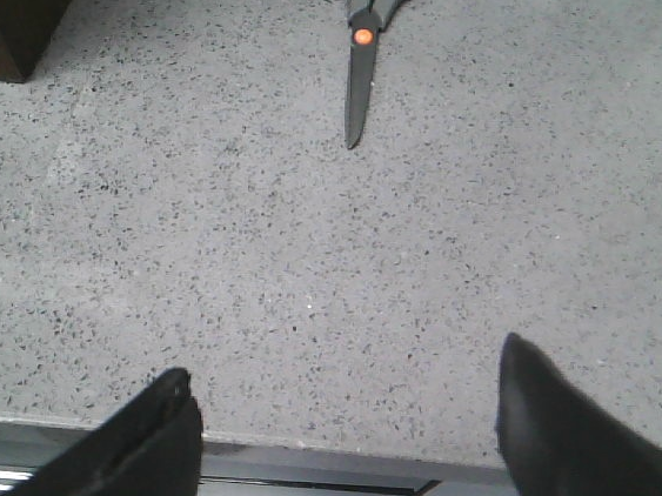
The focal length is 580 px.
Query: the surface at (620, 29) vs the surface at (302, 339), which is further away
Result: the surface at (620, 29)
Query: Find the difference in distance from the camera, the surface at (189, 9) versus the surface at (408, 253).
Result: 0.074 m
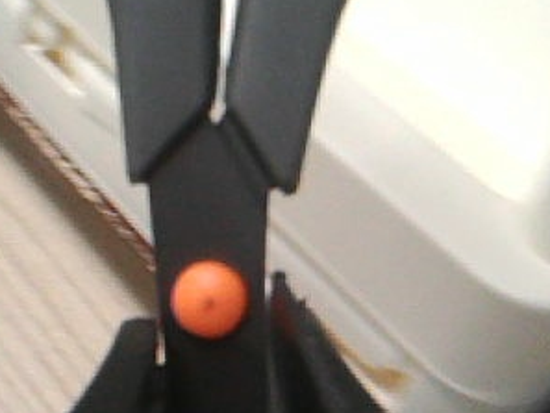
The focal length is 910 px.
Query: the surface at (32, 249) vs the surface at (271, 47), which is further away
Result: the surface at (32, 249)
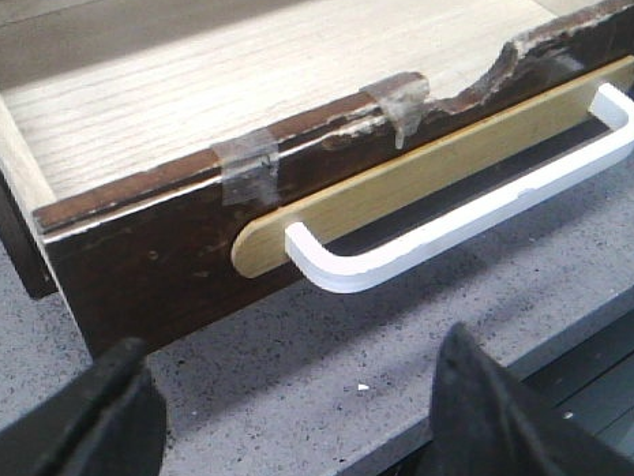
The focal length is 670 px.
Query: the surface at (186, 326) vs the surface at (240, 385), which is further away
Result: the surface at (240, 385)
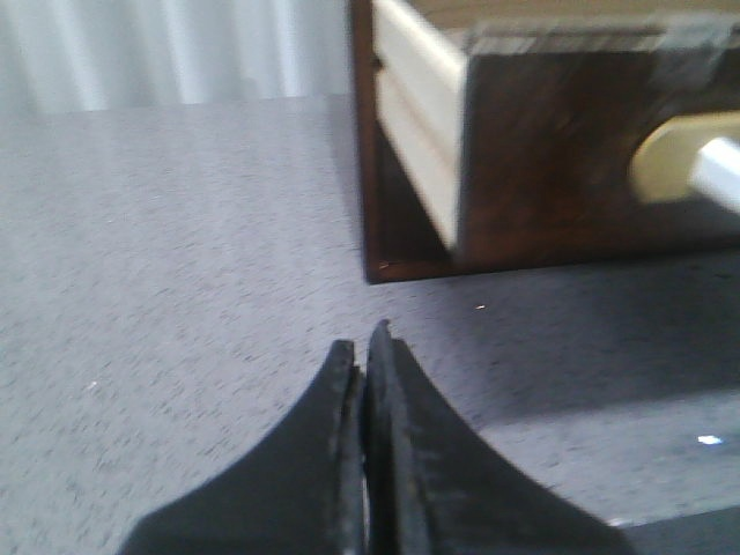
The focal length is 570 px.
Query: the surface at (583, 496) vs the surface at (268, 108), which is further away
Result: the surface at (268, 108)
